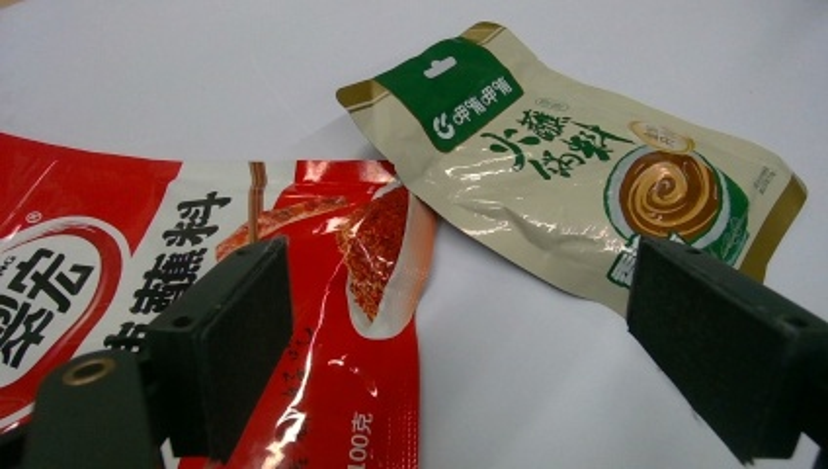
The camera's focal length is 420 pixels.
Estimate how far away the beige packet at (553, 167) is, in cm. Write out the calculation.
Real size ~ 17.8 cm
Opposite edges: (367, 80), (765, 266)
Size in pixels = sqrt((765 - 367)**2 + (266 - 80)**2) = 439 px
Distance = focal length * real size / size in pixels = 420 * 17.8 / 439 = 17.0 cm
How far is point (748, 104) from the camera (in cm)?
21.8
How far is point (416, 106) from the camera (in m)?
0.191
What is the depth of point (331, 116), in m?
0.221
